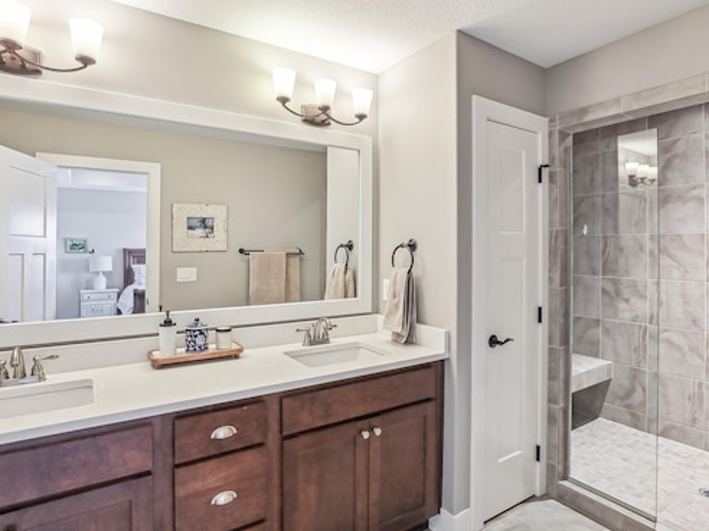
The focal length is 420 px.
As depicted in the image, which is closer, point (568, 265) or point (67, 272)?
point (67, 272)

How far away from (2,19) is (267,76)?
3.52 feet

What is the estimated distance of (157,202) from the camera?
74.6 inches

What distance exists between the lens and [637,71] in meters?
2.13

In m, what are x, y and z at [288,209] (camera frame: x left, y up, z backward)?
(0.36, 0.30, -2.27)

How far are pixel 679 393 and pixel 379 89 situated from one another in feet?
9.66

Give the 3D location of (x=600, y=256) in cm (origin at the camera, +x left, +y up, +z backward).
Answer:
(-157, 5, -273)

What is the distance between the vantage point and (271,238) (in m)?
2.22

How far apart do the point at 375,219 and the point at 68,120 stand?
158 centimetres

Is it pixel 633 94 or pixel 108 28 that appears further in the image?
pixel 633 94

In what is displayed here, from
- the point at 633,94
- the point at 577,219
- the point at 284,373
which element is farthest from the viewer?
the point at 577,219

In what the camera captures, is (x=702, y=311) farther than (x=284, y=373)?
Yes

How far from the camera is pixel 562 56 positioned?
2.38 meters

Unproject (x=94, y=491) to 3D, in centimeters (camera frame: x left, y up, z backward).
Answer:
(80, -70, -126)

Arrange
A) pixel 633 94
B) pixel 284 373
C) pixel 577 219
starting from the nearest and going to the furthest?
pixel 284 373
pixel 633 94
pixel 577 219

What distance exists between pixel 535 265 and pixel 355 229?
1.05m

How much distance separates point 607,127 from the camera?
248 centimetres

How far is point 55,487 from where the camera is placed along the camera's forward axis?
3.94 feet

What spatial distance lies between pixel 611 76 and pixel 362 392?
6.73 feet

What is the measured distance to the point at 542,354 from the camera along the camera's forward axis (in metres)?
2.46

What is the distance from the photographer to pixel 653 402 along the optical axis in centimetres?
257

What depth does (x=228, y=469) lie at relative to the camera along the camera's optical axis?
1.49 metres

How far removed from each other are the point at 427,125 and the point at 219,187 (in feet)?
3.65
